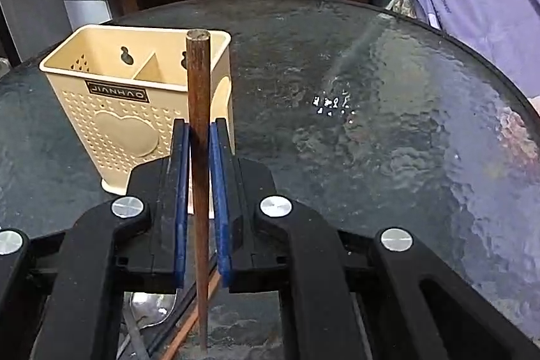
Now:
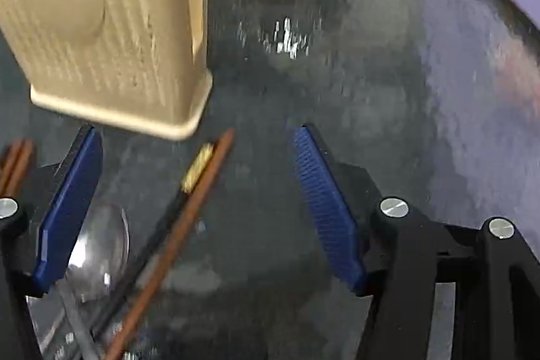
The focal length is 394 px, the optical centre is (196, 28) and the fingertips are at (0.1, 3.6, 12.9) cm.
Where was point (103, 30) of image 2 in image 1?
[157, 150]
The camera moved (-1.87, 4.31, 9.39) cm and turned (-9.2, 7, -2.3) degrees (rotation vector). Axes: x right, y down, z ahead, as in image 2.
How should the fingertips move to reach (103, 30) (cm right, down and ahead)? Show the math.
In image 1: (157, 150)
Lens distortion: too large to triangulate
Estimated depth ≈ 21.1 cm
Right of the camera = (x - centre x) * depth / focal length = (103 - 196) * 21.1 / 394 = -5.0 cm
Down from the camera = (y - centre y) * depth / focal length = (30 - 28) * 21.1 / 394 = 0.1 cm
Offset = (right, down, depth) - fingertips = (-5.0, 0.1, 21.1) - (0.1, 3.6, 12.9) = (-5.1, -3.5, 8.2) cm
Is that point where the fingertips would close? no
